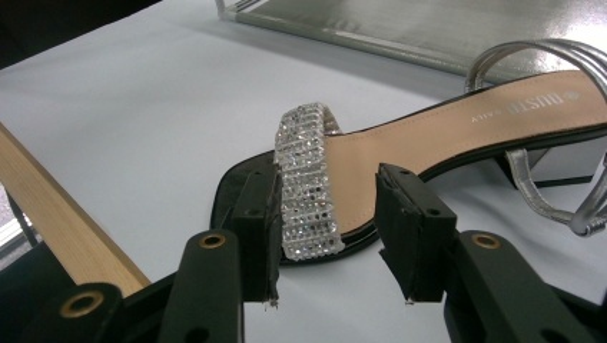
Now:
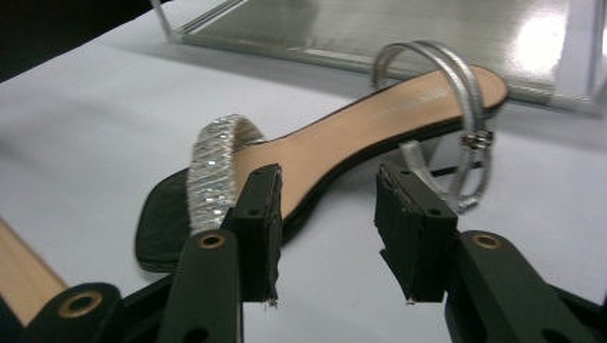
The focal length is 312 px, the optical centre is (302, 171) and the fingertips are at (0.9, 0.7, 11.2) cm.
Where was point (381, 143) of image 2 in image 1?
[484, 149]
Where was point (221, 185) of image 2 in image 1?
[314, 178]
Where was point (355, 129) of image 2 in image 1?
[451, 130]
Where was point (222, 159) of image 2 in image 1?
[315, 150]
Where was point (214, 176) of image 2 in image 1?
[306, 168]
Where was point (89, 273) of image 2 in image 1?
[157, 255]
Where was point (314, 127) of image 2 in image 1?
[399, 124]
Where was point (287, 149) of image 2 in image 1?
[367, 144]
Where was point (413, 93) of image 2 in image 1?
[520, 97]
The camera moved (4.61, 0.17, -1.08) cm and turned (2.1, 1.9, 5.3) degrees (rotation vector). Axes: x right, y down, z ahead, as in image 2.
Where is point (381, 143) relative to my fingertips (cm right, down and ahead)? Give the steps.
In image 1: (484, 149)
Lens distortion: small
Corrected for the turn = (484, 149) rotated by (-2.1, -1.9, -5.3) degrees = (468, 145)
Parallax in x = 468 - 381 = 87 px
Pixels from centre = 468 - 302 = 166 px
Depth = (focal length * move right - pixels from centre * move ahead) / parallax = (312 * 4.61 - 166 * (-1.08)) / 87 = (1438.32 - (-179.28)) / 87 = 1617.6 / 87 = 18.6 cm
Right of the camera = (x - centre x) * depth / focal length = (381 - 302) * 18.6 / 312 = 4.7 cm
Down from the camera = (y - centre y) * depth / focal length = (143 - 171) * 18.6 / 312 = -1.7 cm
Offset = (right, down, depth) - fingertips = (4.7, -1.7, 18.6) - (0.9, 0.7, 11.2) = (3.8, -2.4, 7.4) cm
Between the fingers? no
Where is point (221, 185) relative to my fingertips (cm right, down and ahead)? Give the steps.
In image 1: (314, 178)
Lens distortion: small
Corrected for the turn = (314, 178) rotated by (-2.1, -1.9, -5.3) degrees = (305, 189)
Parallax in x = 305 - 221 = 84 px
Pixels from centre = 305 - 302 = 3 px
Depth = (focal length * move right - pixels from centre * move ahead) / parallax = (312 * 4.61 - 3 * (-1.08)) / 84 = (1438.32 - (-3.24)) / 84 = 1441.56 / 84 = 17.2 cm
Right of the camera = (x - centre x) * depth / focal length = (221 - 302) * 17.2 / 312 = -4.5 cm
Down from the camera = (y - centre y) * depth / focal length = (185 - 171) * 17.2 / 312 = 0.8 cm
Offset = (right, down, depth) - fingertips = (-4.5, 0.8, 17.2) - (0.9, 0.7, 11.2) = (-5.4, 0.1, 6.0) cm
Between the fingers? no
